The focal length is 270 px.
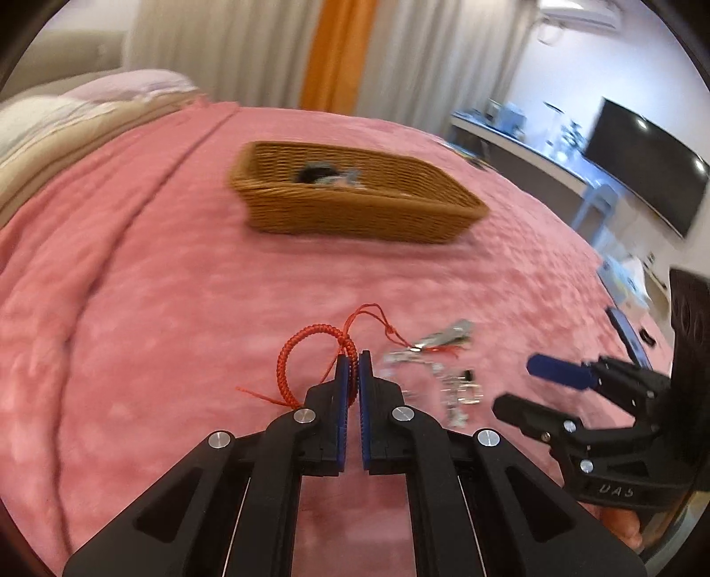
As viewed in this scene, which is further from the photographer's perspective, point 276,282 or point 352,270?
point 352,270

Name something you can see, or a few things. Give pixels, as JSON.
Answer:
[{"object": "red braided cord bracelet", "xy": [291, 355]}]

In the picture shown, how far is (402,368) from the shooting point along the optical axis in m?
0.173

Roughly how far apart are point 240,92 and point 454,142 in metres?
1.809

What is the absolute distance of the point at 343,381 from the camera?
99 millimetres

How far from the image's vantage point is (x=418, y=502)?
47 millimetres

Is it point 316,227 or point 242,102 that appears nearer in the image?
point 316,227

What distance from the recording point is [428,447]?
0.063 meters

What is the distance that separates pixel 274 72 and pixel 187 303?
1968 mm

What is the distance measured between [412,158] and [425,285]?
0.253m

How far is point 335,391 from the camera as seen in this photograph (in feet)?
0.306

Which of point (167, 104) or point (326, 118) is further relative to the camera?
point (326, 118)

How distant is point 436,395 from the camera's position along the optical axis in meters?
0.161

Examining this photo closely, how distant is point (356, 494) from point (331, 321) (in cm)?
11.6

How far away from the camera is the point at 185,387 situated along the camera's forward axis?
12.7 centimetres

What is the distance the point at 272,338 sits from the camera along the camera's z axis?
0.169 metres

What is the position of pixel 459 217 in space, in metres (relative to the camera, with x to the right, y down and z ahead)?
(0.112, -0.082, 0.269)

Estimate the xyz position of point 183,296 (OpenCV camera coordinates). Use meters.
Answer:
(-0.126, 0.002, 0.174)
